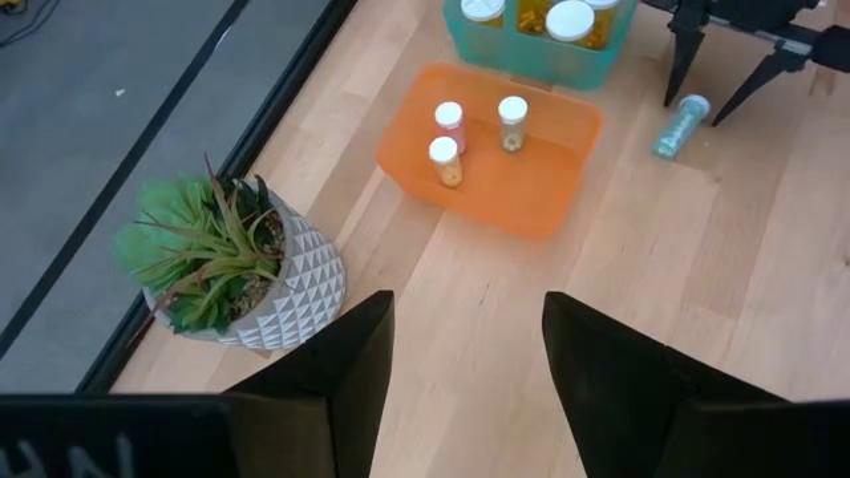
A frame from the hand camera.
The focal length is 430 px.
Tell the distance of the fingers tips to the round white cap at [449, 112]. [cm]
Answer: I'd put it at 33.9 cm.
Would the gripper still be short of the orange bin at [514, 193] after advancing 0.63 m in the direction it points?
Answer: No
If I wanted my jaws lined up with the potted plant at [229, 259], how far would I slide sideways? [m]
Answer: It's 0.149 m to the left.
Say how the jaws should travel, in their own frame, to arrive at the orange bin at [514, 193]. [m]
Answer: In the end effector's own frame, reaching the orange bin at [514, 193] takes a move of 0.077 m to the right, 0.048 m down and 0.339 m forward.
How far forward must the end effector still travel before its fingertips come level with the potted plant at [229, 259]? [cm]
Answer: 17.9 cm from the fingertips.
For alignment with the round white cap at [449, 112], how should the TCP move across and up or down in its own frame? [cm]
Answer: Move 0.9 cm to the right and 3.2 cm up.
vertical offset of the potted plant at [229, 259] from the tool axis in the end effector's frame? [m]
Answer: The up/down offset of the potted plant at [229, 259] from the tool axis, in the gripper's frame, is 0.057 m down.
